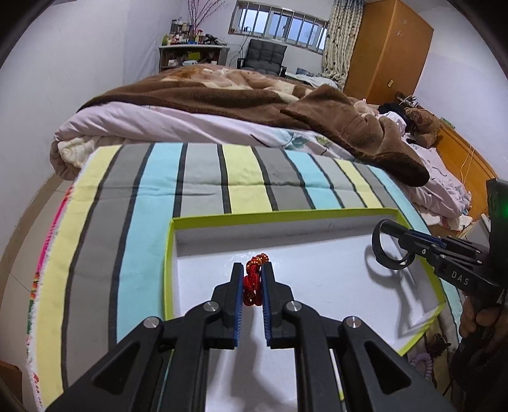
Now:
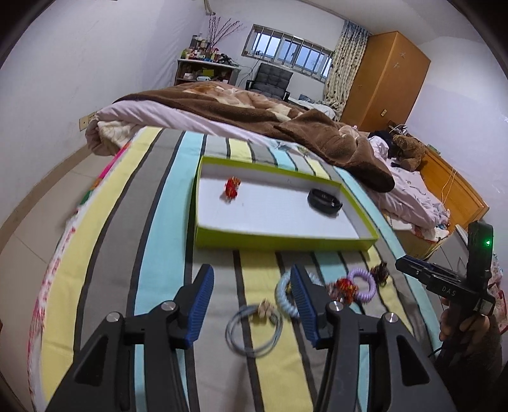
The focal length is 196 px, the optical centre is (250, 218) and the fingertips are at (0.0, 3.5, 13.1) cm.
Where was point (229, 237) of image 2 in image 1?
out of view
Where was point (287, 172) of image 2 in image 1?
[327, 213]
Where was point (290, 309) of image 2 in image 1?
out of view
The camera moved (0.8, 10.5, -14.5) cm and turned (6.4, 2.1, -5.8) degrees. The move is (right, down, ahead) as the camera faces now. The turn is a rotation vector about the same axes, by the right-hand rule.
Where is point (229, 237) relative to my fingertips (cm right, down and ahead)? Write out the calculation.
Same point in image 1: out of view, so can't triangulate
Estimated depth ≈ 19.6 cm
Right of the camera = (x - centre x) · depth / focal length = (229 - 250) · 19.6 / 196 = -2.1 cm
Down from the camera = (y - centre y) · depth / focal length = (237 - 218) · 19.6 / 196 = 1.9 cm
From the fingertips = (right, down, depth) - fingertips = (-2.1, 1.9, 19.6) - (0.0, 3.5, 13.1) = (-2.1, -1.6, 6.5) cm
Between the fingers? no
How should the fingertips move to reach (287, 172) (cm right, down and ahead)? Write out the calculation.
Same point in image 1: (327, 213)
Lens distortion: small
Corrected for the turn = (327, 213) rotated by (-6.4, -2.1, 5.8) degrees = (318, 242)
Parallax in y = 242 - 172 = 70 px
Pixels from centre = 242 - 218 = 24 px
Depth = (focal length · move down - pixels from centre · move ahead) / parallax = (196 · 10.5 - 24 · (-14.5)) / 70 = (2058 - (-348)) / 70 = 2406 / 70 = 34.4 cm
Right of the camera ≈ 6.6 cm
Down from the camera ≈ -8.3 cm
From the fingertips = (right, down, depth) - fingertips = (6.6, -8.3, 34.4) - (0.0, 3.5, 13.1) = (6.6, -11.8, 21.3) cm
Between the fingers? no
